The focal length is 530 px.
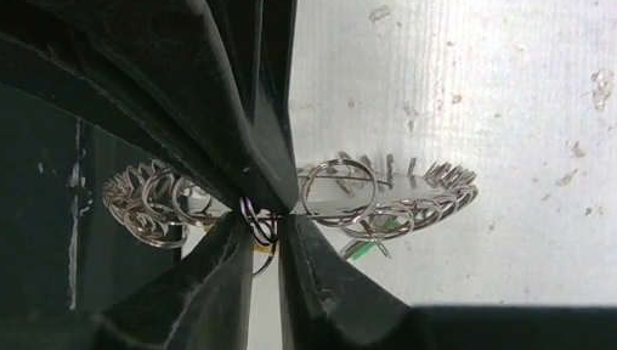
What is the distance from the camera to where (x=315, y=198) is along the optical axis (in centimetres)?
30.1

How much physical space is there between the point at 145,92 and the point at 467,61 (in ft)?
0.75

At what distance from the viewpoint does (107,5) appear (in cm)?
7.0

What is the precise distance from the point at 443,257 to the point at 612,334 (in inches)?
10.64

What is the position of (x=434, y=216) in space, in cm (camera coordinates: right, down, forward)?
(6.6, 2.2, 28.7)

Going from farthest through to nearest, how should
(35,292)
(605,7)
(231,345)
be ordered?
(35,292) → (605,7) → (231,345)

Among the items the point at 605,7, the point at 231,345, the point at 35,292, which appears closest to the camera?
the point at 231,345

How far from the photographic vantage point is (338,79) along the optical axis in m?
0.29

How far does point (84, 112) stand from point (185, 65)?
0.03 meters

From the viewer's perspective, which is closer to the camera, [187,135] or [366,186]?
[187,135]

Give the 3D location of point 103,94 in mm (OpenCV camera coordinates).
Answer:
(-38, -15, 95)

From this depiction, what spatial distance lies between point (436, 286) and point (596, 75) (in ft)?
0.46

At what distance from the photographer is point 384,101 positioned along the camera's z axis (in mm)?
294

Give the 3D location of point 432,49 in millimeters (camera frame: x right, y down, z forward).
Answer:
(68, -69, 291)

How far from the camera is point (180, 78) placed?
91 mm

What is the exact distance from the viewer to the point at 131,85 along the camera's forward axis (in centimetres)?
9.7

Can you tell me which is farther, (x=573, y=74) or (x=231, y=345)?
(x=573, y=74)

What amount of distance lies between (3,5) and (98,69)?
0.79 inches

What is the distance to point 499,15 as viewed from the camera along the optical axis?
0.941ft

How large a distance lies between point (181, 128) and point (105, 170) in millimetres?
219

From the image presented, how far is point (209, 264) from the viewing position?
10.0 cm

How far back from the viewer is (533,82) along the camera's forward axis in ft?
0.94

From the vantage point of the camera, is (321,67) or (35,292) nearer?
(321,67)
